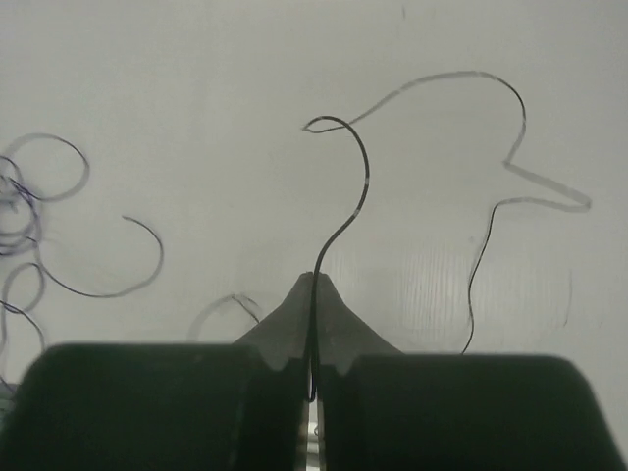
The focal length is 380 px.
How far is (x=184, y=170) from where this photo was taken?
430 millimetres

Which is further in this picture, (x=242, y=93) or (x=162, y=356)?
(x=242, y=93)

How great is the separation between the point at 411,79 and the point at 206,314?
1.084 ft

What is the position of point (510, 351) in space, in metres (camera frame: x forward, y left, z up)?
(0.361, -0.182, -0.110)

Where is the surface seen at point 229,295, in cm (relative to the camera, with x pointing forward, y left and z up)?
(40.3, 9.2, -6.3)

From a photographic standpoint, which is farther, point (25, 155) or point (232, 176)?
point (25, 155)

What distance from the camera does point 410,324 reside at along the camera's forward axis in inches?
14.82

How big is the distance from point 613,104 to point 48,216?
0.619m

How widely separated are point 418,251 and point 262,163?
19.0 centimetres

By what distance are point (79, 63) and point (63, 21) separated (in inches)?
2.57

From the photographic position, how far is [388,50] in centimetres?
42.2

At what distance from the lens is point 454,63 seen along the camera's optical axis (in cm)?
41.1

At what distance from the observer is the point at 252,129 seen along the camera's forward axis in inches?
16.85

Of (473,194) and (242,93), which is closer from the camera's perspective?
(473,194)

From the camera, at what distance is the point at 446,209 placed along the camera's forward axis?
0.389 m

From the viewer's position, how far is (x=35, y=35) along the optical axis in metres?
0.484

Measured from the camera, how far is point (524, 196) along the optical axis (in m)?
0.382
